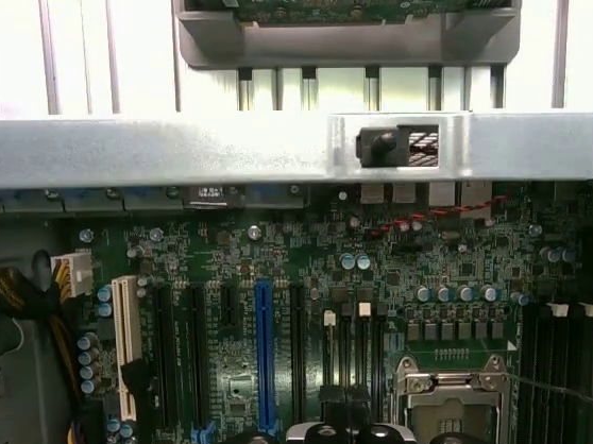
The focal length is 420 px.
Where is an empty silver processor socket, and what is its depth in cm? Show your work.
Location: (453, 388)
Edge pixels: (397, 400), (509, 400)
Apparent size = 509 - 397 = 112 px
Actual size ≈ 7.1 cm
Depth = focal length · actual size / apparent size = 420 · 7.1 / 112 = 26.6 cm
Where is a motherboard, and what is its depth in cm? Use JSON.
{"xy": [225, 276], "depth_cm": 25.4}
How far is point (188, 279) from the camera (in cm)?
25.4
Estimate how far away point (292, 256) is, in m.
0.253
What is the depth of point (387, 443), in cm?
9.9
